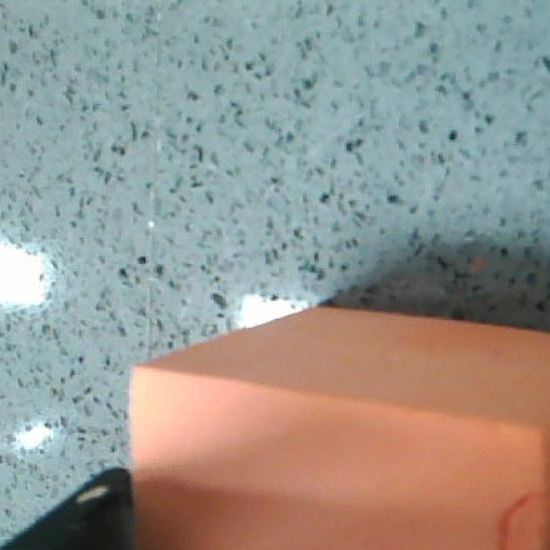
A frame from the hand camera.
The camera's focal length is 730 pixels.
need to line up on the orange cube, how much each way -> 0.4 cm left, then 2.0 cm up
